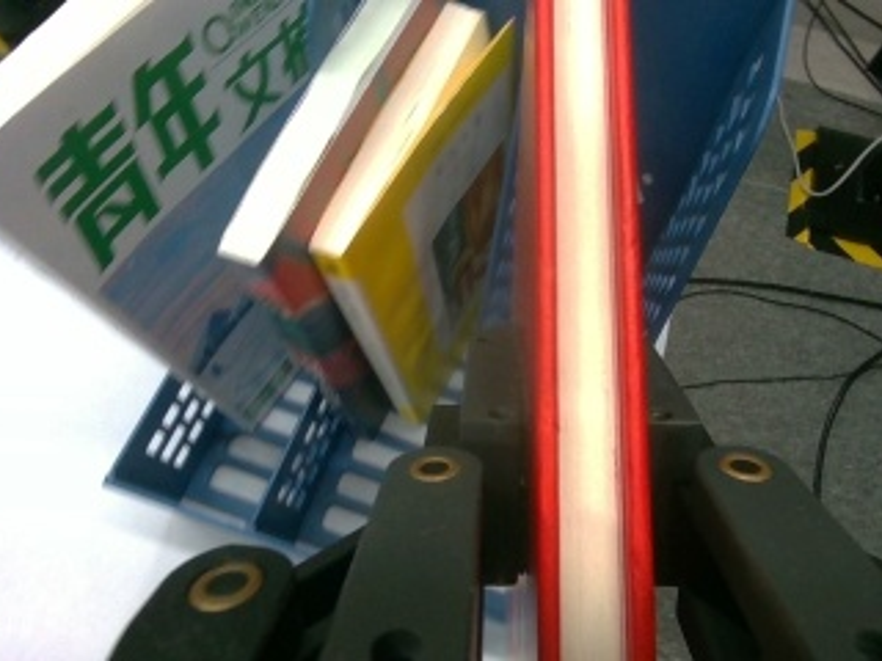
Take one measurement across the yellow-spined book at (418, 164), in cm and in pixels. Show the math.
Physical span ≈ 16.0 cm
Edge pixels: (374, 366), (445, 41)
Apparent span = √((445 - 374)² + (366 - 41)²) = 333 px
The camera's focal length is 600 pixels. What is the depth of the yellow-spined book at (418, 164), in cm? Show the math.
Distance from the camera = focal length · physical span / apparent span = 600 · 16.0 / 333 = 28.8 cm
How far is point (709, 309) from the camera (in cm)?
120.9
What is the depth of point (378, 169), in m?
0.237
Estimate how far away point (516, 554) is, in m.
0.078
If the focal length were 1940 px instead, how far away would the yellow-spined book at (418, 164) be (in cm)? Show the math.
Distance from the camera = focal length · physical span / apparent span = 1940 · 16.0 / 333 = 93.2 cm
